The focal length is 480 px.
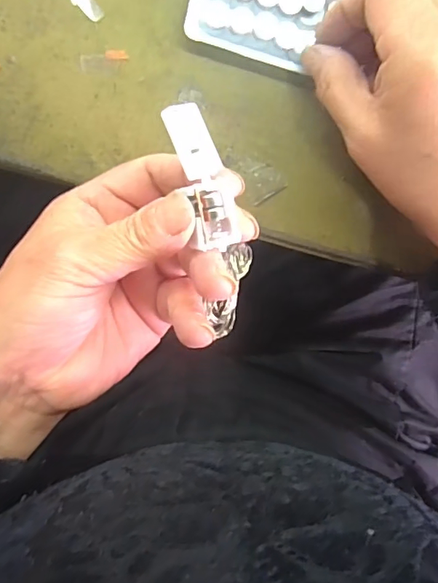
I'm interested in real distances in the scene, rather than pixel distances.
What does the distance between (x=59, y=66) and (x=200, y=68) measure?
6.8 cm

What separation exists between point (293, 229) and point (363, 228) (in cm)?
3.9

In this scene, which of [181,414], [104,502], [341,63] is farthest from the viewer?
[181,414]

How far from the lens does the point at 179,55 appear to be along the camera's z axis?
0.232 meters

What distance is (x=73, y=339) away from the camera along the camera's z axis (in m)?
0.190

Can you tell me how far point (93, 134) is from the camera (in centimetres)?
22.9

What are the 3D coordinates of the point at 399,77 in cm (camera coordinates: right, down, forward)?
(6.8, -8.1, 17.6)

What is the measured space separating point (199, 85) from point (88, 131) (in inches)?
2.34

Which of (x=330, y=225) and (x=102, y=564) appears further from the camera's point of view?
(x=330, y=225)

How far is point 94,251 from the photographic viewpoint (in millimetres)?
179

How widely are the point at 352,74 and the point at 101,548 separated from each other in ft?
0.670

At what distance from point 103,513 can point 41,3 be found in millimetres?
220

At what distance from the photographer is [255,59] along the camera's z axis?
0.762ft

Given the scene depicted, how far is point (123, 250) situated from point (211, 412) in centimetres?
18.2

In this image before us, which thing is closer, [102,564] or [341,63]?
[102,564]

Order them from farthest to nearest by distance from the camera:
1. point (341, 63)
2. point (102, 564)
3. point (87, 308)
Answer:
point (341, 63), point (87, 308), point (102, 564)

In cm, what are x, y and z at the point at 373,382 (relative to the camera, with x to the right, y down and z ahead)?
(11.6, 6.7, 36.5)

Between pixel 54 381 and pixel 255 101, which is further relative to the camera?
pixel 255 101

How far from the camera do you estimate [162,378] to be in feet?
1.084

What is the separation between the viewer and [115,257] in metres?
0.179

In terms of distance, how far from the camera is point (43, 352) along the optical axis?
0.609ft

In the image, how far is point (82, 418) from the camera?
31.6cm

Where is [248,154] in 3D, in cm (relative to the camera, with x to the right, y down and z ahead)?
(1.5, -7.0, 24.1)
